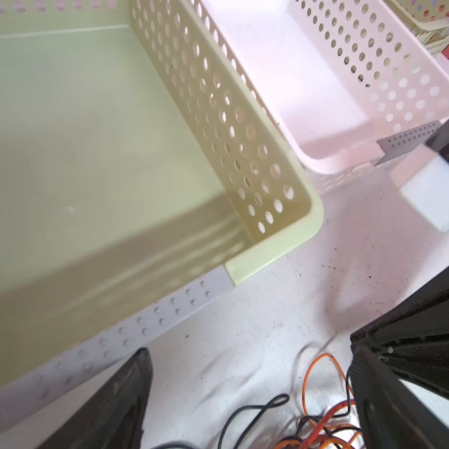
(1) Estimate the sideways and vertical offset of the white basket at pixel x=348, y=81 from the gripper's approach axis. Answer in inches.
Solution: Right 5.0 inches / up 3.6 inches
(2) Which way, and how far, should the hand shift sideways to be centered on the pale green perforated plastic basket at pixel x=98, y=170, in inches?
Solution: Left 4.6 inches
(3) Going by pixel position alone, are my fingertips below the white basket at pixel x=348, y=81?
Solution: Yes
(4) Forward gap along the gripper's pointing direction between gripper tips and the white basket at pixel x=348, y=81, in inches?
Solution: 11.7 inches
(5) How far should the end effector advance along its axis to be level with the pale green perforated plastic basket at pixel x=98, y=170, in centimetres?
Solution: 12.9 centimetres
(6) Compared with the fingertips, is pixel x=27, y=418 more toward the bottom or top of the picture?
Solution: Bottom
